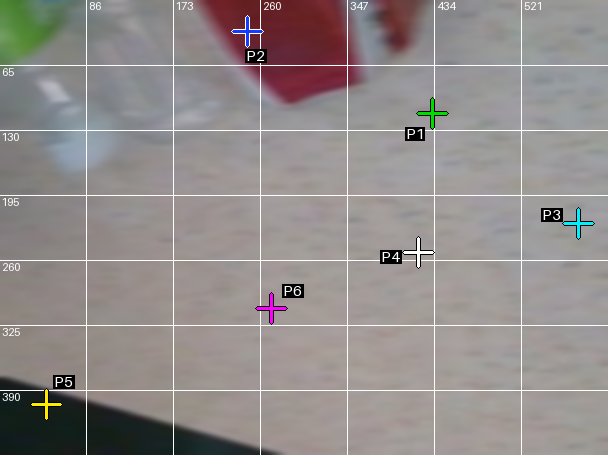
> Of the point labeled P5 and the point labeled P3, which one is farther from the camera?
The point labeled P5
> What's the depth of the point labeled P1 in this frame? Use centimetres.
Approx. 39.6 centimetres
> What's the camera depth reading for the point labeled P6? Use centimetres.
Approx. 50.1 centimetres
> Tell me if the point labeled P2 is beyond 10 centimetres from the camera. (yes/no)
Yes
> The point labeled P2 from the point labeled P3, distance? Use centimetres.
Approx. 18.3 centimetres
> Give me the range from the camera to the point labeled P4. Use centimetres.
Approx. 44.9 centimetres
